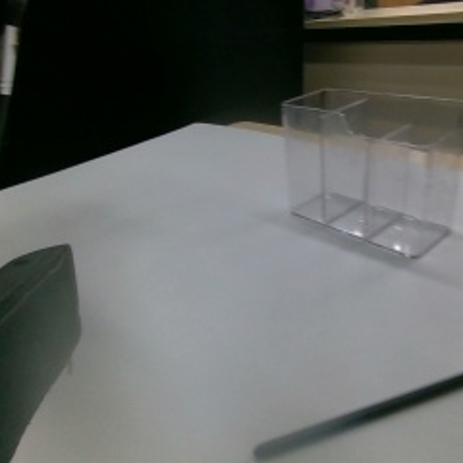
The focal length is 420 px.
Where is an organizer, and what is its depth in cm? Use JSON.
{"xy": [375, 143], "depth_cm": 28.4}
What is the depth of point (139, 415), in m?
0.212
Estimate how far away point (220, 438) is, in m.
0.196
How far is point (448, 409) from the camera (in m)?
0.194
